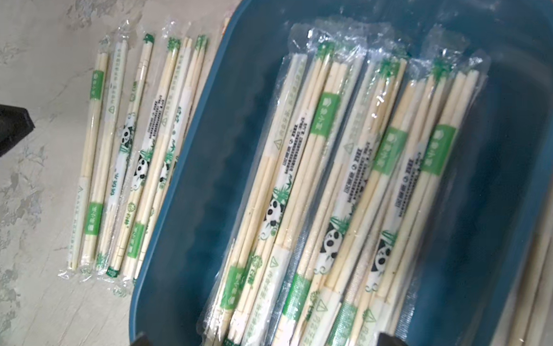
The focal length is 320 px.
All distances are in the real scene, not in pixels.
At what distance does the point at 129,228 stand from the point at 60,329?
121mm

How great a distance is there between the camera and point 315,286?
0.659ft

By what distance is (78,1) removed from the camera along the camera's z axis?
0.354 meters

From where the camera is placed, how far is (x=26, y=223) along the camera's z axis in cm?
33.4

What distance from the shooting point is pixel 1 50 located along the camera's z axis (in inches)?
15.83

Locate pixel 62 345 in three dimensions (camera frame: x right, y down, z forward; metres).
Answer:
(-0.199, 0.149, 0.289)

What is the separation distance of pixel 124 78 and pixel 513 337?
34.8 centimetres

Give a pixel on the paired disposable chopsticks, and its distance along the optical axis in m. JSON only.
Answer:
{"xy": [335, 201], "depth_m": 0.208}

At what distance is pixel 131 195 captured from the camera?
0.914 feet

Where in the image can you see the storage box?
[519,132]

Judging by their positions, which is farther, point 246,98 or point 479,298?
point 246,98

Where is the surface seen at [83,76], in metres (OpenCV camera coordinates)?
(-0.204, -0.094, 0.334)

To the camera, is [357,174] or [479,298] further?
[357,174]

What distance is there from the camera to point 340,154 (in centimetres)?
21.0

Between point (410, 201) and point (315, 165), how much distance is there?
0.197ft

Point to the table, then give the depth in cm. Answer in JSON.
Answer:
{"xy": [50, 43], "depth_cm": 36.4}

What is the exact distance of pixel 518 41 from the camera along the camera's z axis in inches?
6.09

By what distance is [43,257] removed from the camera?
315 millimetres

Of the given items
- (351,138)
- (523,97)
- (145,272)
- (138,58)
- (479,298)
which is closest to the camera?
(479,298)

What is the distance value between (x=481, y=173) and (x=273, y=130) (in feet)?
0.415
